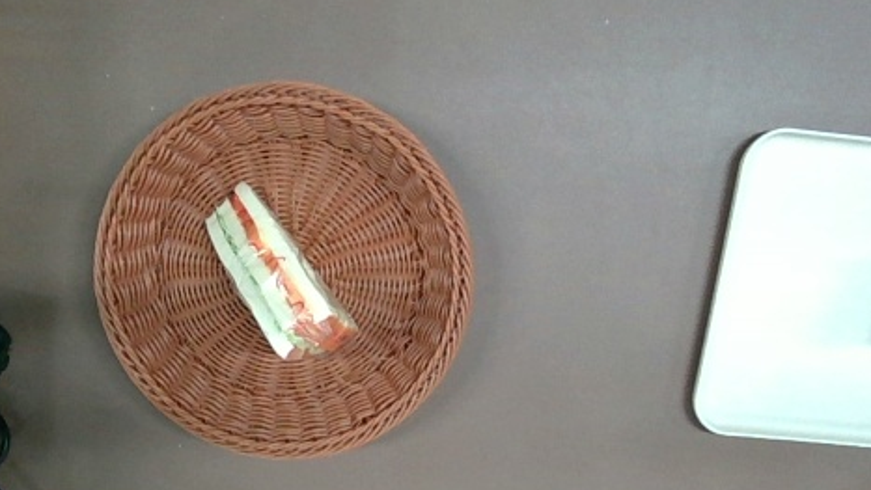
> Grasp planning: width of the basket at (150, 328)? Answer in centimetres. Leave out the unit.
29.4
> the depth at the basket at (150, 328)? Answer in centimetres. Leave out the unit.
59.0
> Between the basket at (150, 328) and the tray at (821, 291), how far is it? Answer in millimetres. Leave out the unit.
572
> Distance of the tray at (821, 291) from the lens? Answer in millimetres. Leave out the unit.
622
